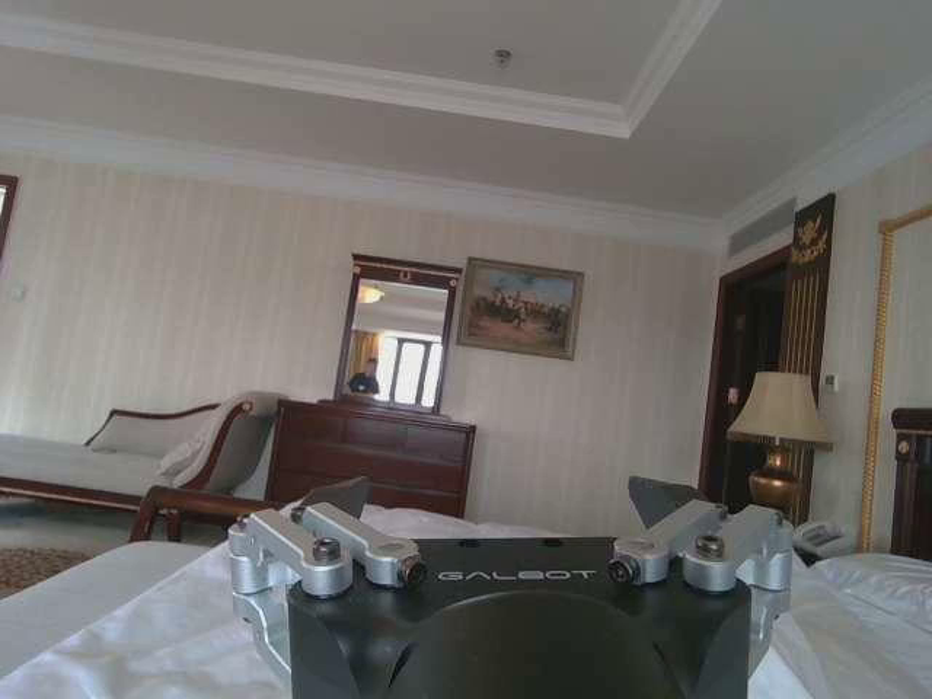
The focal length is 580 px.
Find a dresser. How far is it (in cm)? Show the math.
Position in the image: (415, 457)
Opposite edges: (273, 448), (469, 464)
Apparent span = sqrt((469 - 273)^2 + (464 - 448)^2) = 197 px
Physical span ≈ 114.6 cm
Distance from the camera = focal length * physical span / apparent span = 580 * 114.6 / 197 = 337.4 cm
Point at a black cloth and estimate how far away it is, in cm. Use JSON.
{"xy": [360, 385], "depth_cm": 382.2}
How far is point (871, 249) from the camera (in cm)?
252.5
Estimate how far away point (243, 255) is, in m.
3.90
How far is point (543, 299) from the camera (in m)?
3.96
